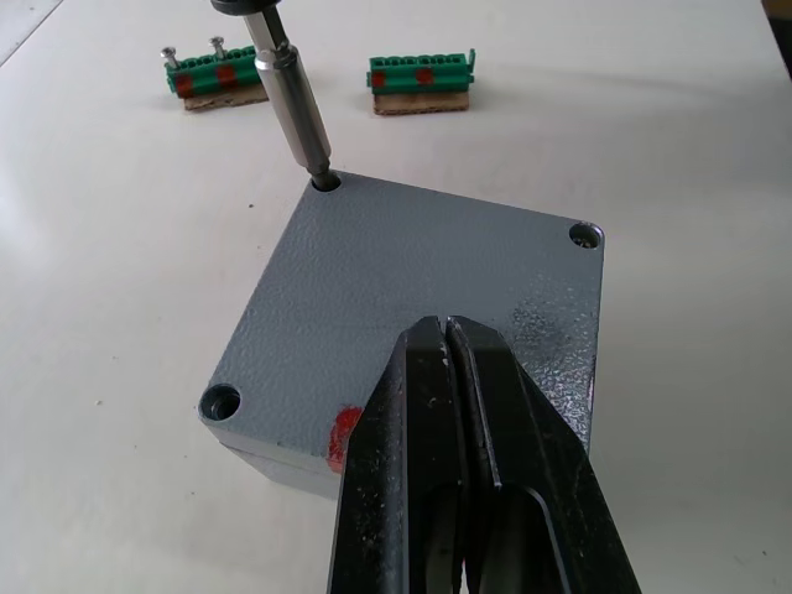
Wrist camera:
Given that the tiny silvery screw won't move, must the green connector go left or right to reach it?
Left.
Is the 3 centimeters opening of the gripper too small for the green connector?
Nope.
